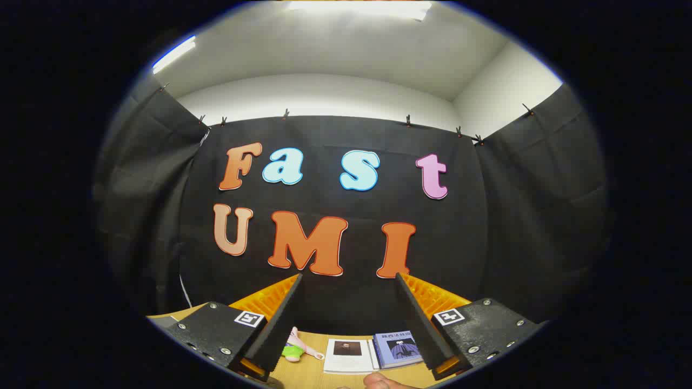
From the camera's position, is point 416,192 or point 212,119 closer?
point 416,192

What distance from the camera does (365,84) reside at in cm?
126.3

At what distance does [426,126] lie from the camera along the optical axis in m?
0.901

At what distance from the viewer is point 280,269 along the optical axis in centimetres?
72.3

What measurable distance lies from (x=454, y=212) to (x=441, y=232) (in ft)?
0.433

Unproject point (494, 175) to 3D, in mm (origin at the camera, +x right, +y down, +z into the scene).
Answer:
(822, -173, 760)

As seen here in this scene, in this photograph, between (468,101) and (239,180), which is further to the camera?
(468,101)

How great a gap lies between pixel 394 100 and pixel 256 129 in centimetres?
111.3

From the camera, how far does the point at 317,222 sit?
76.8cm

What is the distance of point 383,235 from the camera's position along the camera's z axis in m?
0.747

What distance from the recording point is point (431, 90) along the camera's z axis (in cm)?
135.0

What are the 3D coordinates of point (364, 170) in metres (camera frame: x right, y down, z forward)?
(0.062, -0.165, 0.820)

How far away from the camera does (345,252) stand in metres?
0.732

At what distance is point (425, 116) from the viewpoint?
47.98 inches

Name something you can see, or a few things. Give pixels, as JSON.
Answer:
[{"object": "blue booklet", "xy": [397, 348]}, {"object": "small soft toy", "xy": [295, 348]}, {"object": "table", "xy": [303, 372]}, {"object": "white booklet", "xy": [348, 355]}]

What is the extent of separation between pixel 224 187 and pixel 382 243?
922 mm

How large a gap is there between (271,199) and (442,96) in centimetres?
196.8
